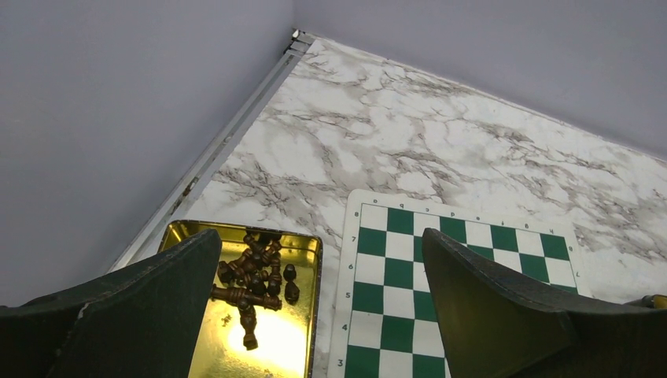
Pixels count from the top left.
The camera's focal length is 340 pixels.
The gold tin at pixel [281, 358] lies ahead of the gripper tips, along the gripper axis, by 1.5 centimetres.
For the fingers to line up with the board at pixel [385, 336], the hand should shift 6.3 centimetres to the right.
I need to move sideways to line up with the gold tin, and the move is 5.1 centimetres to the left.
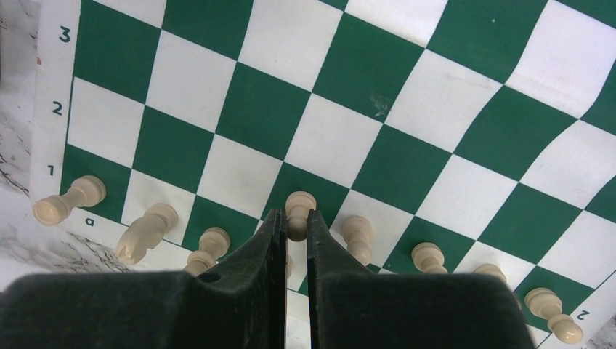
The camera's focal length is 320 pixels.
The board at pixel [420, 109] lies ahead of the gripper tips, along the gripper axis, by 3.5 centimetres.
For the fingers to line up with the board, the hand should shift 5.6 centimetres to the right.
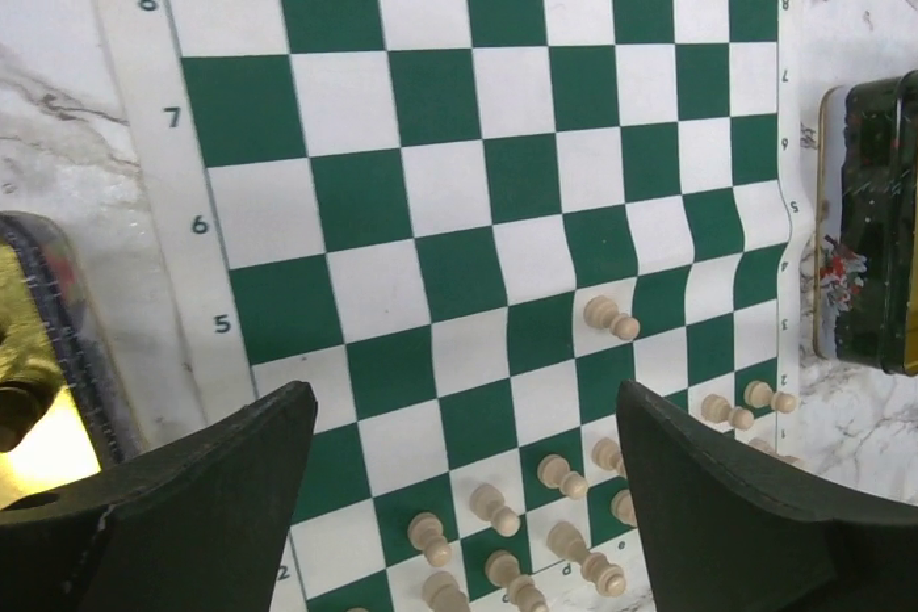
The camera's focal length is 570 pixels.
The board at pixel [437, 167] lies ahead of the gripper tips, along the gripper axis, by 12.2 centimetres.
For the fingers to line up with the board, the hand should shift 1.4 centimetres to the left.
